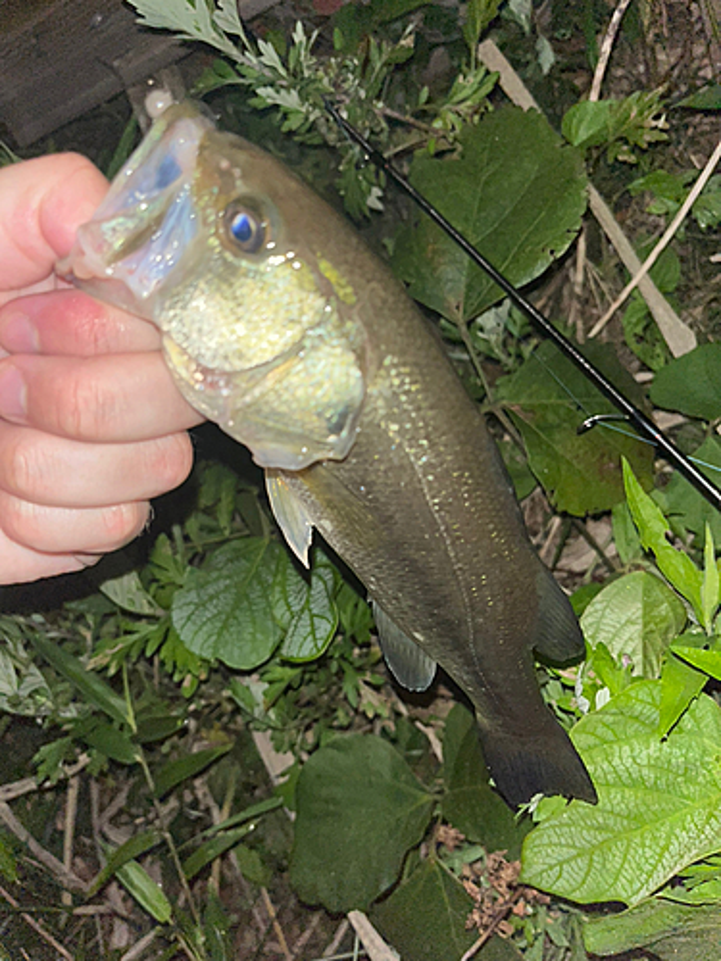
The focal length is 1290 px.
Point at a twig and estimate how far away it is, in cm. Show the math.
Location: (602, 218)
Opposite edges: (483, 41), (687, 352)
Span in the image = √((687 - 483)² + (352 - 41)²) = 372 px
True span ≈ 14.2 cm
Distance from the camera = focal length · true span / span in the image = 1290 · 14.2 / 372 = 49.2 cm
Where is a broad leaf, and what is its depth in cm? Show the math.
Location: (493, 212)
Opposite edges: (422, 302), (554, 133)
Span in the image = √((554 - 422)² + (302 - 133)²) = 214 px
True span ≈ 7.9 cm
Distance from the camera = focal length · true span / span in the image = 1290 · 7.9 / 214 = 47.6 cm
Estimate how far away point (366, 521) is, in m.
0.359
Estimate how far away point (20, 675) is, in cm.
49.2
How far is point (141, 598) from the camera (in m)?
0.495
